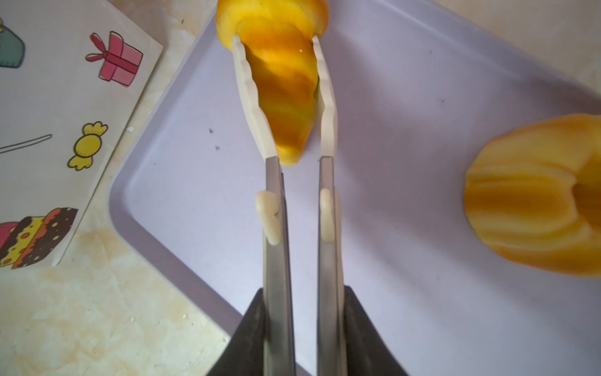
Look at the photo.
Question: Work out whether the point at (130, 168) or the croissant @ (283, 97) is the more distant one.
Answer: I'd go with the point at (130, 168).

Question: Distance of the lavender tray @ (423, 130) from the lens?
Answer: 15.6 cm from the camera.

Question: If I'm looking through this camera, how far away is the point at (393, 117)?
Answer: Close to 15.9 cm.

Question: For the point at (197, 98) and the point at (429, 141), whose distance to the camera is larger?
Answer: That's the point at (197, 98).

